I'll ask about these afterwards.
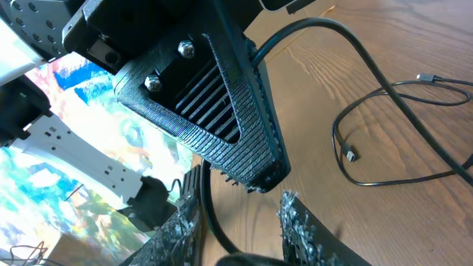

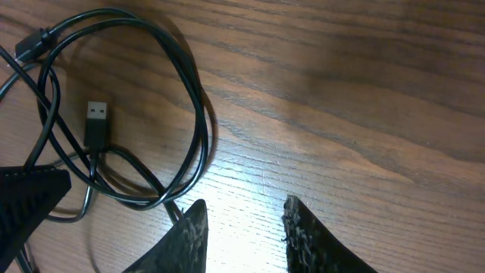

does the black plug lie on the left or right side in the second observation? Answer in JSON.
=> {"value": "left"}
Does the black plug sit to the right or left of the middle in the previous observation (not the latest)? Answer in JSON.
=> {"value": "right"}
